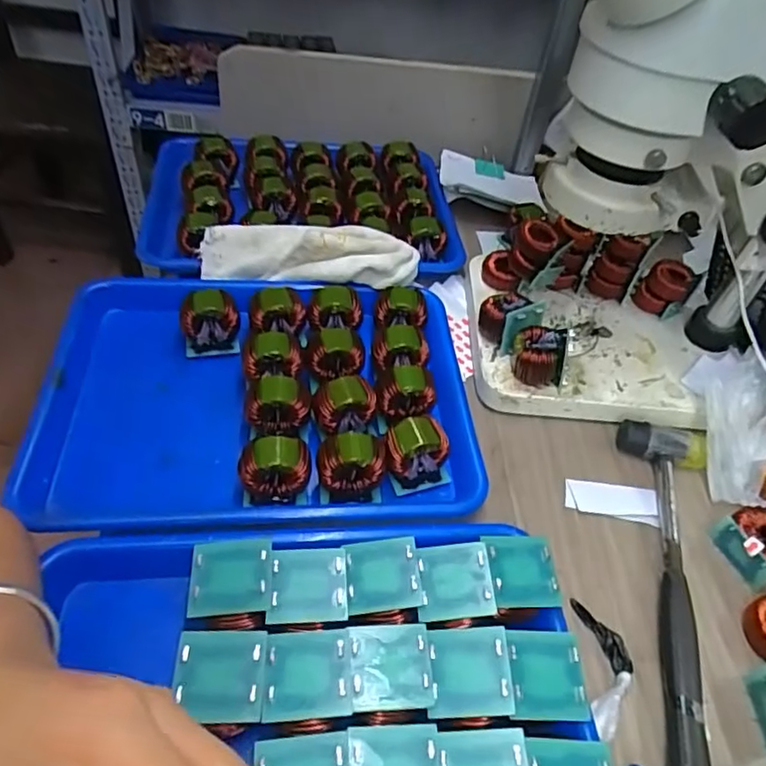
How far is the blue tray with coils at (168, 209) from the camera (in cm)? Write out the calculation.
Edges: (144, 205), (453, 213)
Physical span ≈ 34.2 cm
Span in the image = √((453 - 144)² + (213 - 205)²) = 309 px
Focal length ≈ 590 px
Depth = focal length × physical span / span in the image = 590 × 34.2 / 309 = 65.3 cm
